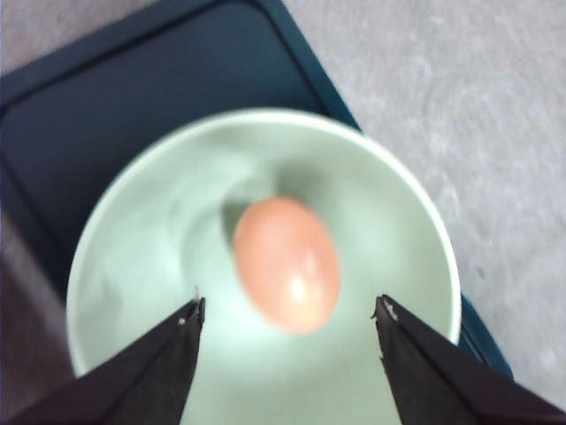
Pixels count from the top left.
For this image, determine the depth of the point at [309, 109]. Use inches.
8 inches
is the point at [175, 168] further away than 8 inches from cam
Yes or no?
no
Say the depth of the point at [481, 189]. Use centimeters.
23 centimeters
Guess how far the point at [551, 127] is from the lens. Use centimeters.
24 centimeters
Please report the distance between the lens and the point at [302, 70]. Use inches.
8 inches
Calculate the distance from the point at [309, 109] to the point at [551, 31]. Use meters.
0.16 meters
